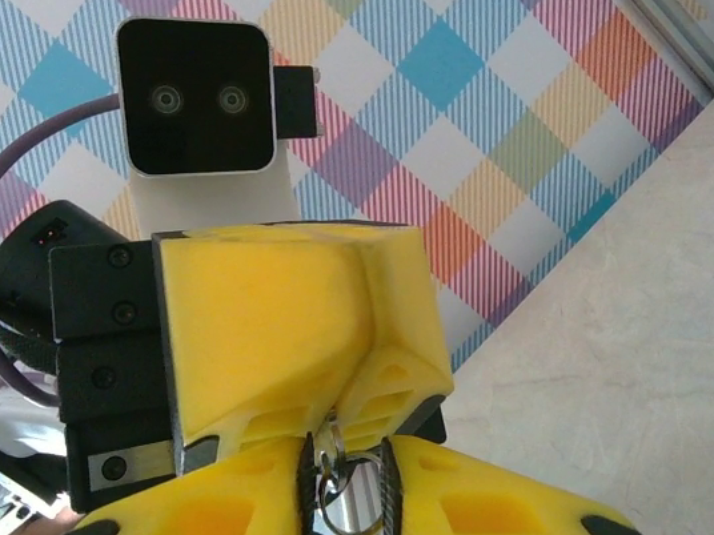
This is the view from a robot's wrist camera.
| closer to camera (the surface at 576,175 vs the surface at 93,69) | surface at 93,69 |
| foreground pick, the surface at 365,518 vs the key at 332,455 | key at 332,455 |
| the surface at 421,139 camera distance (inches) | 28.5 |
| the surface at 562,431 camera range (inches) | 20.7 |
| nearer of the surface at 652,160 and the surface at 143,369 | surface at 143,369 |
